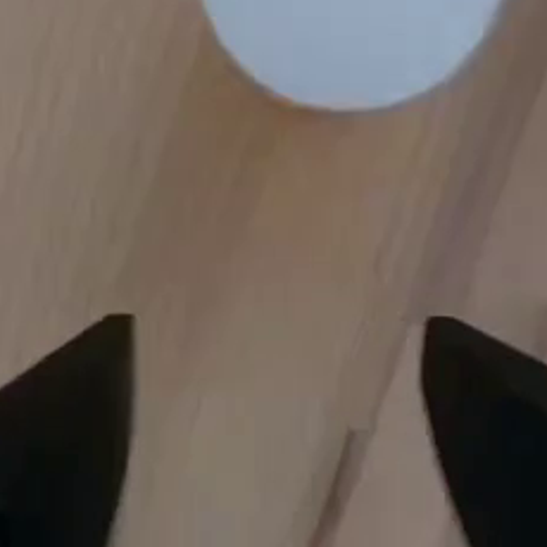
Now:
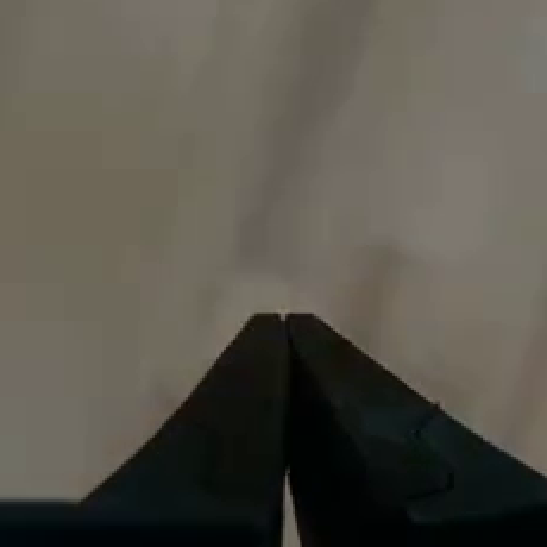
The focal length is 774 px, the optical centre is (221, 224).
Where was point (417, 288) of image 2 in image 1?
out of view
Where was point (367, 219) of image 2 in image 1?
[538, 277]
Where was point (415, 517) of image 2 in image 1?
on the gripper
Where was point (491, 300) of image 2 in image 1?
out of view
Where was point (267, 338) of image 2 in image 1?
on the gripper
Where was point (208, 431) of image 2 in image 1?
on the gripper
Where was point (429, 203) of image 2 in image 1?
out of view
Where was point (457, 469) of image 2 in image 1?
on the gripper
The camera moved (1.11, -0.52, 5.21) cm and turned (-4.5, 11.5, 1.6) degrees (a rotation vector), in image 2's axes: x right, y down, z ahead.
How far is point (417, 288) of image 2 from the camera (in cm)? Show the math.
In image 1: out of view, so can't triangulate
Depth by eye ≈ 30.5 cm
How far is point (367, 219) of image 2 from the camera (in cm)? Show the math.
In image 1: (538, 277)
Lens distortion: small
Without the rotation = (538, 277) rotated by (4.5, -11.5, -1.6) degrees = (368, 208)
Shift in y = 208 - 219 = -11 px
Pixels from centre = 208 - 224 = -16 px
Depth = (focal length · move down - pixels from centre · move ahead) / shift = (774 · (-0.52) - (-16) · 5.21) / (-11) = (-402.48 - (-83.36)) / (-11) = -319.12 / (-11) = 29.0 cm
